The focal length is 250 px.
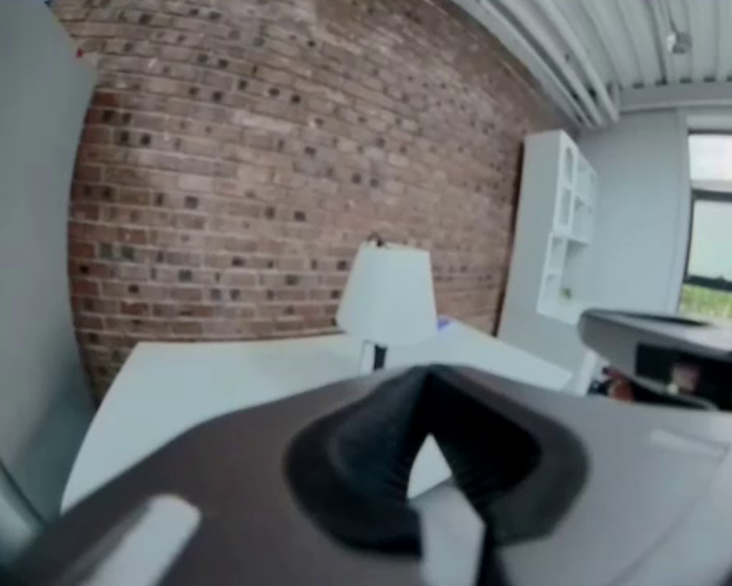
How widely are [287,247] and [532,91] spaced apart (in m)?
2.000

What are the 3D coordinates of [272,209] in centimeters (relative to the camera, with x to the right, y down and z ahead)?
(-32.8, -27.3, 82.3)

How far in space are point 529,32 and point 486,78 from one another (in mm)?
502

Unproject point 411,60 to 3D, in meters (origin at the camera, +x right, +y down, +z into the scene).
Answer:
(0.154, -1.036, 0.809)

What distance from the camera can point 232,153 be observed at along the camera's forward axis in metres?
0.711

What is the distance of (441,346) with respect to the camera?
877 mm

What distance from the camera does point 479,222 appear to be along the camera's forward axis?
4.169ft

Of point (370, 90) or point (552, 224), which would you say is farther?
point (552, 224)

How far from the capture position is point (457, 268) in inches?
50.66

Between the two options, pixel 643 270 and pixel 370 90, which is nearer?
pixel 370 90

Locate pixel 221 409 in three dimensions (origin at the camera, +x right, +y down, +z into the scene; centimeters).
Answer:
(-30.7, 24.9, 50.4)

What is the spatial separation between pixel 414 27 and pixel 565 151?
1169mm

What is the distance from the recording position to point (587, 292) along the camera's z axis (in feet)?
5.544

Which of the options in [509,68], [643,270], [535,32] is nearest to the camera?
[535,32]

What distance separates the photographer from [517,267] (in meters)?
1.363

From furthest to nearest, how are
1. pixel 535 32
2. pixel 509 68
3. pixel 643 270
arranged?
pixel 643 270, pixel 509 68, pixel 535 32

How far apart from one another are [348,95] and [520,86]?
1.356 meters

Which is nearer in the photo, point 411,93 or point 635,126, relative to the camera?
point 411,93

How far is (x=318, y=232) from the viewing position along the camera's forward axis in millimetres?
914

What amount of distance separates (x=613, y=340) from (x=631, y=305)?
2389mm

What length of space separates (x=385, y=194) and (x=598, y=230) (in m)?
2.039

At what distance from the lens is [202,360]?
647 mm

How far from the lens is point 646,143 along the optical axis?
3.373 ft
